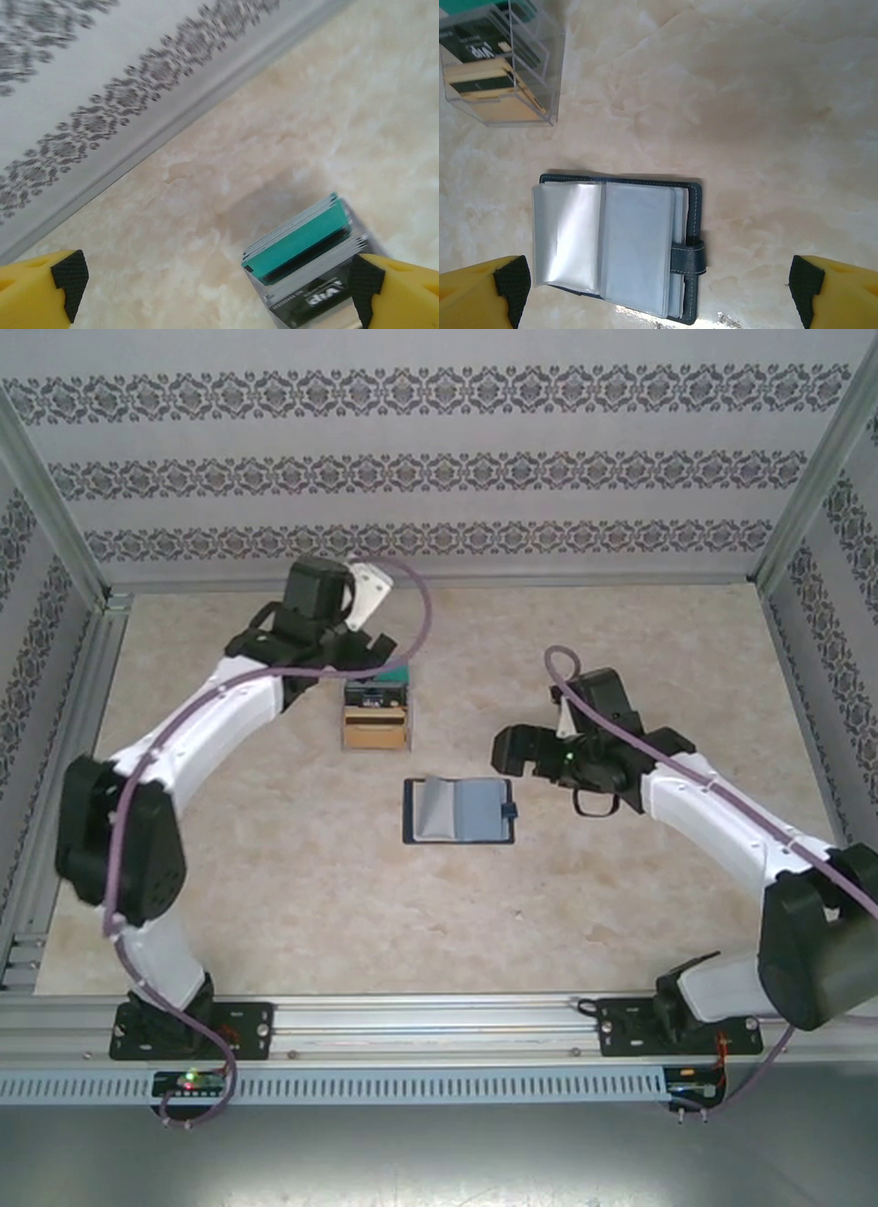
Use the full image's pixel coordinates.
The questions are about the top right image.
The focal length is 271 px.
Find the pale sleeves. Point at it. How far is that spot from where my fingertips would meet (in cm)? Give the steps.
Where the fingertips would meet: at (660, 269), depth ≈ 9.3 cm
Pale sleeves: at (611, 248), depth ≈ 21.9 cm
Forward = object depth - fingertip depth = 21.9 - 9.3 = 12.6 cm
Right of the fingertips ≈ -3.9 cm
Down from the fingertips ≈ 3.0 cm
Straight-line distance = sqrt(forward^2 + right^2 + down^2) = sqrt(12.6^2 + (-3.9)^2 + 3.0^2) = 13.5 cm
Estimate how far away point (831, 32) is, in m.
0.173
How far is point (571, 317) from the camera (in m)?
0.243
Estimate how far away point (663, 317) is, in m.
0.196
